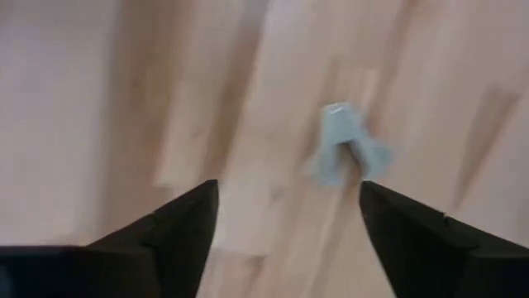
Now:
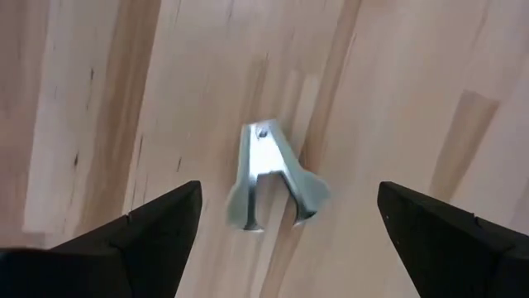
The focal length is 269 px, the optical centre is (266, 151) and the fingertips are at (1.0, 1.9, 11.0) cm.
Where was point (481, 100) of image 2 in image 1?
[503, 93]
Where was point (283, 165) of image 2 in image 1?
[355, 135]
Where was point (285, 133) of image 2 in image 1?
[354, 112]
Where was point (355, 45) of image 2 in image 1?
[406, 49]
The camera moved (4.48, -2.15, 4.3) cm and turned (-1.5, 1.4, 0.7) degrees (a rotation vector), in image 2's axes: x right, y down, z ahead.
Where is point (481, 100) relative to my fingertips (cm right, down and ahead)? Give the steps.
Match in image 1: (503, 93)
Lens distortion: small
Corrected for the turn = (503, 93) rotated by (1.5, -1.4, -0.7) degrees = (492, 84)
Parallax in y = 84 − 100 = -16 px
Pixels from centre = 84 − 151 = -67 px
Depth = (focal length × move down − pixels from centre × move ahead) / parallax = (269 × (-2.15) − (-67) × 4.3) / (-16) = (-578.35 − (-288.1)) / (-16) = -290.25 / (-16) = 18.1 cm
Right of the camera ≈ 14.7 cm
Down from the camera ≈ -3.5 cm
From the fingertips = (right, down, depth) − fingertips = (14.7, -3.5, 18.1) − (1.0, 1.9, 11.0) = (13.7, -5.4, 7.1) cm
Between the fingers? no
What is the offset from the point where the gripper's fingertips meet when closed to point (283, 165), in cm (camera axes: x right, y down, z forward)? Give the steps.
Match in image 1: (355, 135)
Lens distortion: small
Corrected for the turn = (355, 135) rotated by (1.5, -1.4, -0.7) degrees = (348, 127)
Parallax in x = 348 − 283 = 65 px
Pixels from centre = 348 − 266 = 82 px
Depth = (focal length × move right − pixels from centre × move ahead) / parallax = (269 × 4.48 − 82 × 4.3) / 65 = (1205.12 − 352.6) / 65 = 852.52 / 65 = 13.1 cm
Right of the camera = (x − centre x) × depth / focal length = (283 − 266) × 13.1 / 269 = 0.8 cm
Down from the camera = (y − centre y) × depth / focal length = (165 − 151) × 13.1 / 269 = 0.7 cm
From the fingertips = (right, down, depth) − fingertips = (0.8, 0.7, 13.1) − (1.0, 1.9, 11.0) = (-0.2, -1.2, 2.1) cm
Between the fingers? no
